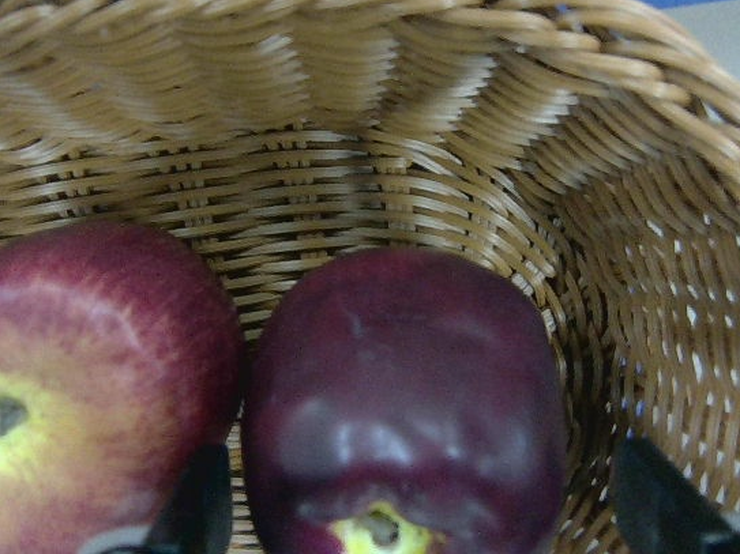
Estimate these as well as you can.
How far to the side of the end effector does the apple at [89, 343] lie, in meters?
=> My estimate is 0.068 m to the left.
